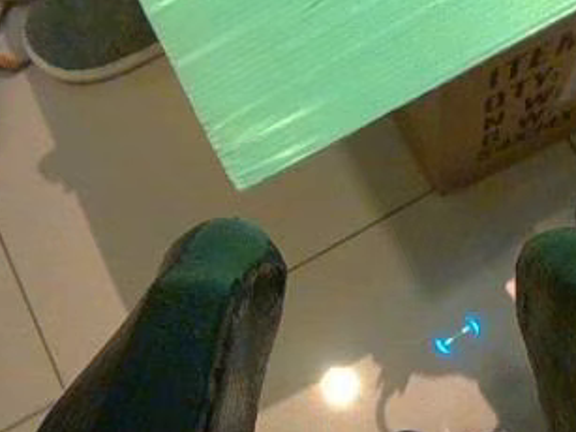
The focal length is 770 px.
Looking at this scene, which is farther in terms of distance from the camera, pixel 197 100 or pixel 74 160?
pixel 74 160

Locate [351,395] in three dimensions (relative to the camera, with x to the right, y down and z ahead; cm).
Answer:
(5.9, 16.2, 69.2)

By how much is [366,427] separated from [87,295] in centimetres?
29.9

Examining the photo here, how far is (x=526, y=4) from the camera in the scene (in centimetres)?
22.4

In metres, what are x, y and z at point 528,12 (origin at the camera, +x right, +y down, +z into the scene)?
(0.073, -0.061, 0.223)

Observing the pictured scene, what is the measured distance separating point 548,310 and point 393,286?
0.619m

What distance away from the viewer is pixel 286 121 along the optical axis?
232 mm

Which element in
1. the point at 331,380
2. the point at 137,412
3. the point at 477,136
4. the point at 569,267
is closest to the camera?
the point at 137,412

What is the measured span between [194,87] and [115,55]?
23.03 inches

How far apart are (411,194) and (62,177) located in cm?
35.5

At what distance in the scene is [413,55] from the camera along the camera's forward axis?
228 millimetres

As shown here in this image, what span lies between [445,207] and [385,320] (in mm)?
120

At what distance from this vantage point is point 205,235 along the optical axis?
0.310ft

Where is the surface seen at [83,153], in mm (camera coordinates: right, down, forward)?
(-209, -65, 793)

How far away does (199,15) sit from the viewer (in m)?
0.246

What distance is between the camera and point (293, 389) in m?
0.701

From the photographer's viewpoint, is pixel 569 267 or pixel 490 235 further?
pixel 490 235

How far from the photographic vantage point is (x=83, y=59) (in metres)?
0.798

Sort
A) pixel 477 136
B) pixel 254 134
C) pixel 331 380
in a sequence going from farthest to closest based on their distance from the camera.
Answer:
1. pixel 331 380
2. pixel 477 136
3. pixel 254 134

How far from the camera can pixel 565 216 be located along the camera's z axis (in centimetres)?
69.2

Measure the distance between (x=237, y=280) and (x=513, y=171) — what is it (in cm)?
66.9

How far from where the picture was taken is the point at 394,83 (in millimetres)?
227

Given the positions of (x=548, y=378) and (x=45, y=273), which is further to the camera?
(x=45, y=273)
